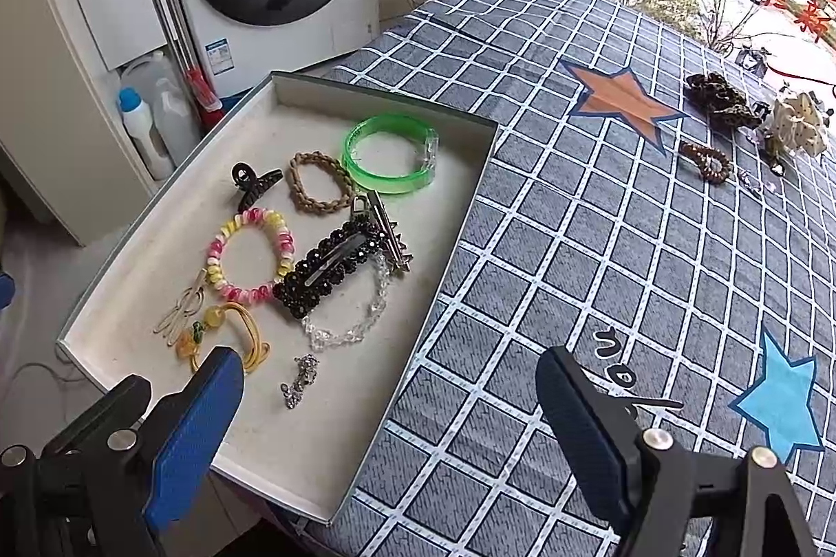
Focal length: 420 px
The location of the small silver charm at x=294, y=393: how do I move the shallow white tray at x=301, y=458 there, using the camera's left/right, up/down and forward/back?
6 mm left, then 33 mm up, then 18 mm forward.
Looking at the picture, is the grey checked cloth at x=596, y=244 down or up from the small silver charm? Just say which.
Up.
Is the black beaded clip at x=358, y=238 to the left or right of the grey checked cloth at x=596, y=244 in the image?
Left.
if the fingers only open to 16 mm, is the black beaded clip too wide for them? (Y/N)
Y.
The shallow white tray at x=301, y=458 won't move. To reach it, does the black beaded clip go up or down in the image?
Down.
